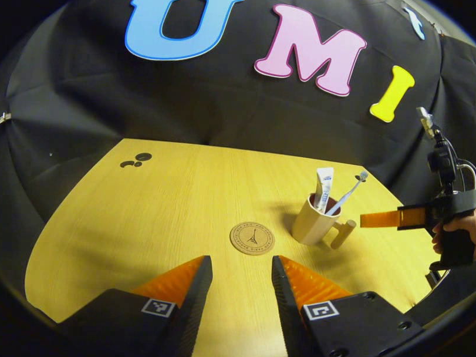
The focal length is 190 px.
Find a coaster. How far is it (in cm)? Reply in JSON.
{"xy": [252, 238], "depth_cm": 36.3}
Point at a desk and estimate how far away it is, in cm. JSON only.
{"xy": [152, 212], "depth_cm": 36.6}
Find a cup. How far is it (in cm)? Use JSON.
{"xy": [312, 222], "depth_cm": 34.4}
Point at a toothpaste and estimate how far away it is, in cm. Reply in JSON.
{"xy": [323, 186], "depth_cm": 33.8}
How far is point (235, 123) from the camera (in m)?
0.626
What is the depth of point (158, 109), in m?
0.547
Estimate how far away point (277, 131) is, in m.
0.659
